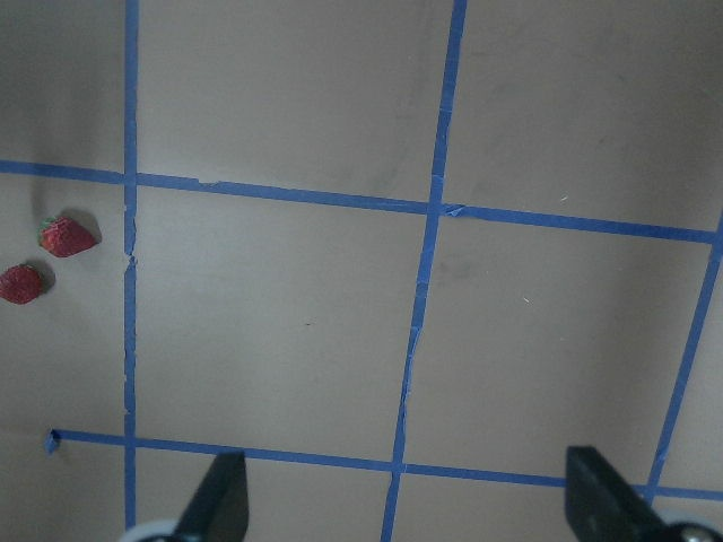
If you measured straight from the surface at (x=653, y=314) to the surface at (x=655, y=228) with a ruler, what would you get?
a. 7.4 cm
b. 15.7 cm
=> a.
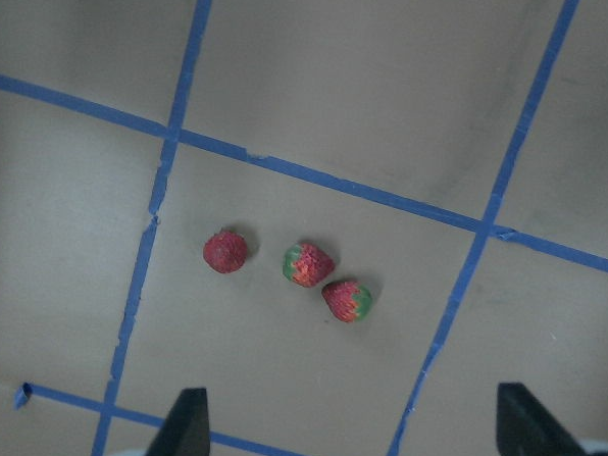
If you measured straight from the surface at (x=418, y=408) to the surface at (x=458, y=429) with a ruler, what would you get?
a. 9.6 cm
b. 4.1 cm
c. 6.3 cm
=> b.
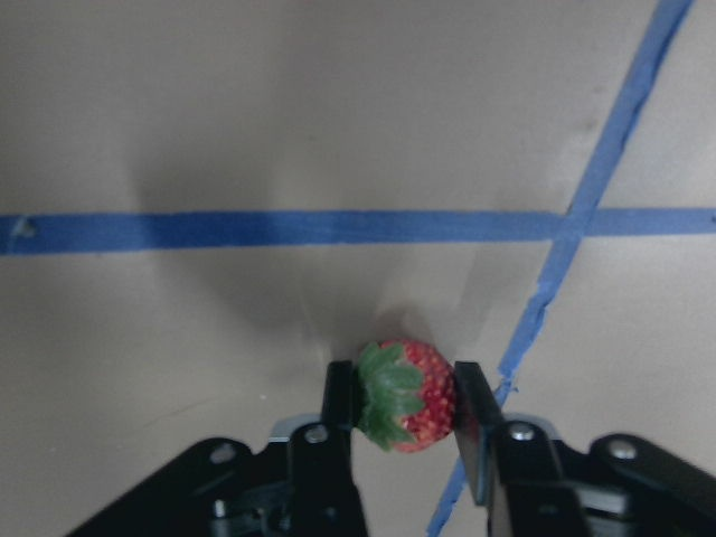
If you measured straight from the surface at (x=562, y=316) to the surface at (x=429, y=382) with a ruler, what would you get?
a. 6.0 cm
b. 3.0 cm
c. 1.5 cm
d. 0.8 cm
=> a.
